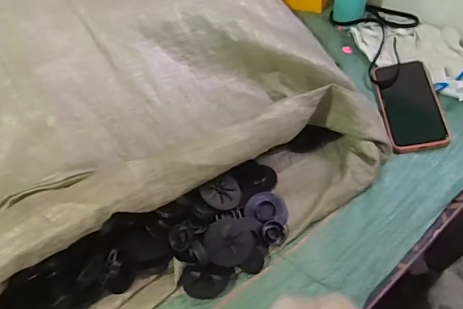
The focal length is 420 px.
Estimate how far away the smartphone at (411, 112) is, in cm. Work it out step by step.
Opposite edges: (396, 64), (424, 150)
Actual size across the line of sight ≈ 13.0 cm
Apparent size = √((424 − 396)² + (150 − 64)²) = 90 px
Depth = focal length × actual size ÷ apparent size = 420 × 13.0 ÷ 90 = 60.7 cm
